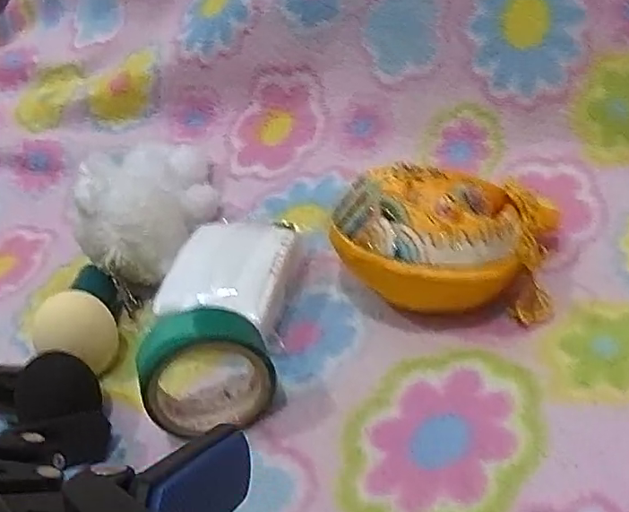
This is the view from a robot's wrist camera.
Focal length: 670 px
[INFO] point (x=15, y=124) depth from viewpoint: 0.442m
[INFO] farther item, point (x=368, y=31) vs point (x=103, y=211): Point (x=368, y=31)
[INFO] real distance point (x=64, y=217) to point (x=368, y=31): 0.209m
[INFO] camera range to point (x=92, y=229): 0.295m
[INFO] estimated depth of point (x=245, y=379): 0.235m
